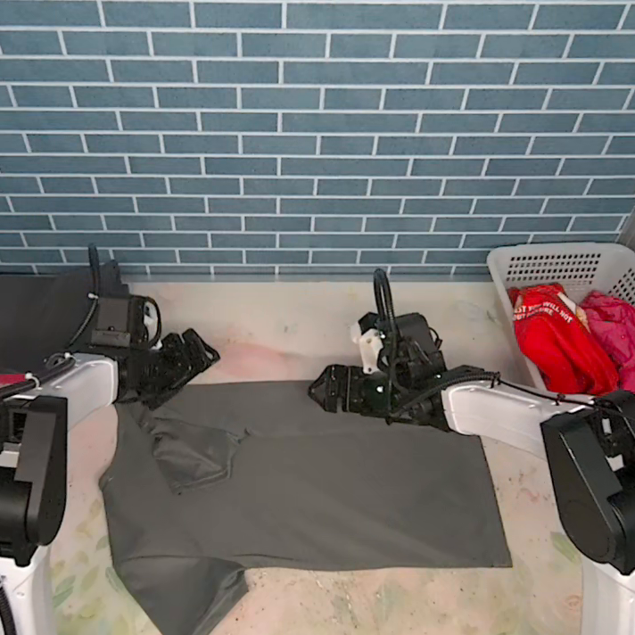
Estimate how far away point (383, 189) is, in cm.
111.8
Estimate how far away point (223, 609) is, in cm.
83.0
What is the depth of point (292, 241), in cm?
120.7
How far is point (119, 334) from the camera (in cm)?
82.8
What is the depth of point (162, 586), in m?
0.872
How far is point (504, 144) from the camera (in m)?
1.051
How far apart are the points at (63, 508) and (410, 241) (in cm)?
82.6
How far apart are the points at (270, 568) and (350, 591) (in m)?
0.111
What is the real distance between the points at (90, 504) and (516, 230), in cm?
86.2
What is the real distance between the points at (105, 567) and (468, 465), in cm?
54.3
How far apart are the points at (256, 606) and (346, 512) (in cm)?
18.0
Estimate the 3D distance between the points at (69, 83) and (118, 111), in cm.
7.8
